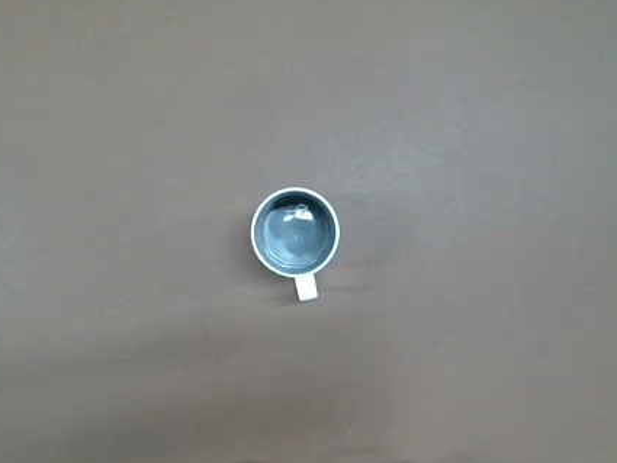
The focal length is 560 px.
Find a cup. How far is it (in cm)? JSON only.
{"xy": [296, 227], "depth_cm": 57.8}
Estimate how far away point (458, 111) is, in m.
0.590
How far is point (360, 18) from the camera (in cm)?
57.8
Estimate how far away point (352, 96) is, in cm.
58.9
